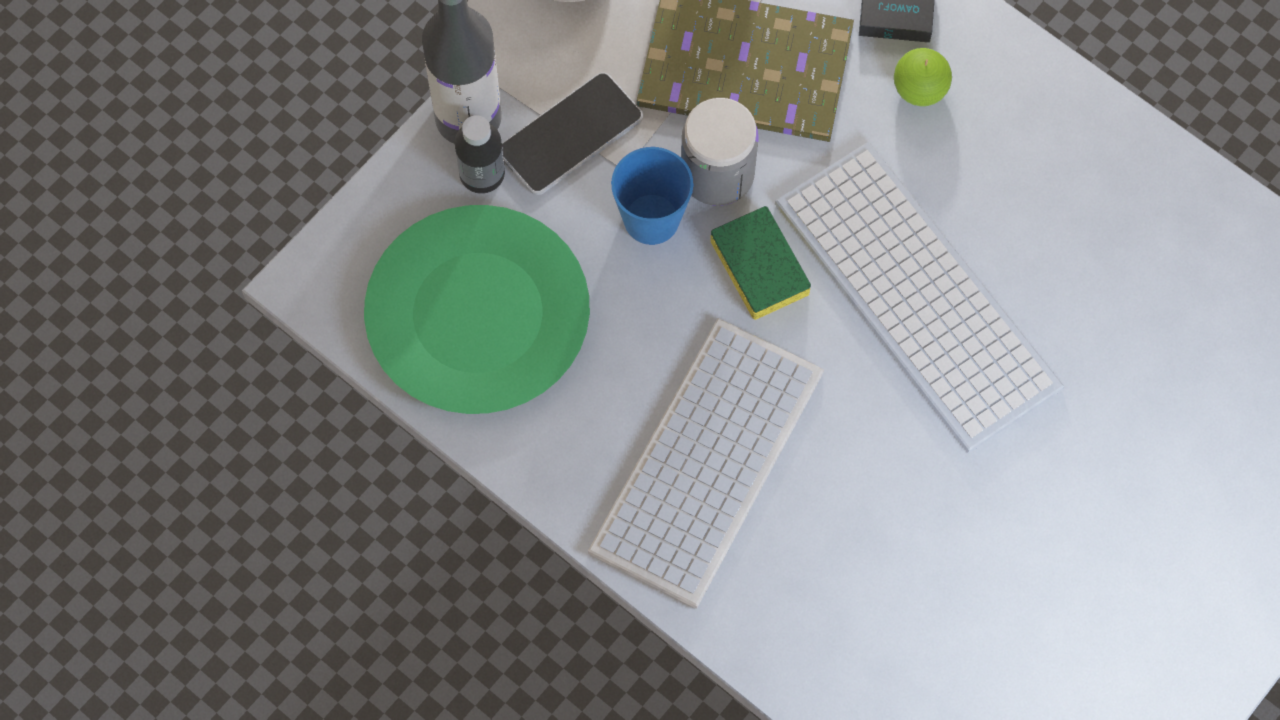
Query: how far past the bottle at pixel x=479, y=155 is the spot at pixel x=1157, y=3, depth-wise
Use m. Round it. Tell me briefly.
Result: 0.9 m more distance.
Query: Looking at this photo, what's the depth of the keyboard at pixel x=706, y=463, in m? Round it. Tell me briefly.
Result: Roughly 2.7 m.
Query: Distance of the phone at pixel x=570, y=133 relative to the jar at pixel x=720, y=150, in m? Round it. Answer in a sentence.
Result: My estimate is 0.2 m.
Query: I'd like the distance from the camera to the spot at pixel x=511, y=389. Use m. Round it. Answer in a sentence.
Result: The camera is 2.7 m from the spot at pixel x=511, y=389.
